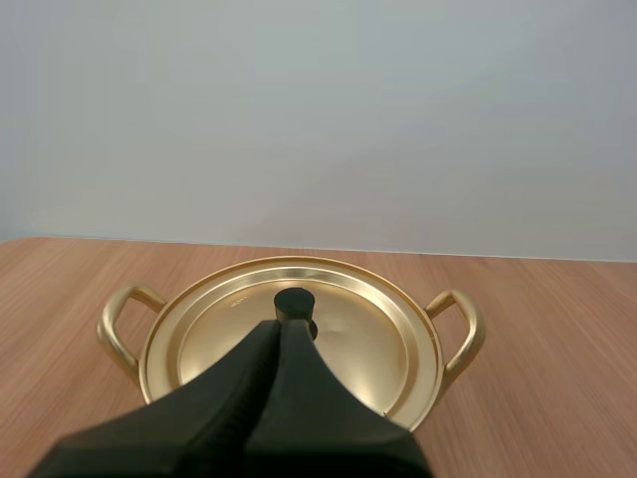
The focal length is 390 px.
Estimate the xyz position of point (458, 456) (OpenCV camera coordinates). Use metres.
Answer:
(0.083, 0.136, 0.239)

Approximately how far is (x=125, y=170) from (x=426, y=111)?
309mm

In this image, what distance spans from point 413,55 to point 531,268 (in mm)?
268

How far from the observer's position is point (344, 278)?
0.919 feet

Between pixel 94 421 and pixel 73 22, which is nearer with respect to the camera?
pixel 94 421

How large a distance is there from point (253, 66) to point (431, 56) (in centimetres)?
16.1

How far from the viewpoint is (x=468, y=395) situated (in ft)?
0.918

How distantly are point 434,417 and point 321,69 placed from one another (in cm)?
30.1

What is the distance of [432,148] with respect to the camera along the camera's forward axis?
39.0cm

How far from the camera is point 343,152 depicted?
391 mm

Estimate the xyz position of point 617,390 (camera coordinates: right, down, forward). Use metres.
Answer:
(0.221, 0.116, 0.291)

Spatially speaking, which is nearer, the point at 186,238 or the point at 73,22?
the point at 73,22

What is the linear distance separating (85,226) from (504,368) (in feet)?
1.459

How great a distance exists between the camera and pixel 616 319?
0.366 meters

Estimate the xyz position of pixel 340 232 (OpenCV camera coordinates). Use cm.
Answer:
(1.7, -0.6, 43.6)

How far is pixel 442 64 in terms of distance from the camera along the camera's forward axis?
35.1cm

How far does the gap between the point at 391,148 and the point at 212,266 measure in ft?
0.722

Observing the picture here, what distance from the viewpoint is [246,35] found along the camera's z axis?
33.7cm

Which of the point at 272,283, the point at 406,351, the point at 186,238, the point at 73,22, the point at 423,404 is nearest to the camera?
the point at 423,404

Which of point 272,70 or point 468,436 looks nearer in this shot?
point 468,436

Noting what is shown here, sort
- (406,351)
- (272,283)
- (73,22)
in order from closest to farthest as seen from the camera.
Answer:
(406,351)
(272,283)
(73,22)

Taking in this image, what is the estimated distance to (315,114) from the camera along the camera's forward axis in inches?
14.64

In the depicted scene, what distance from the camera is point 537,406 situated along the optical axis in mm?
274
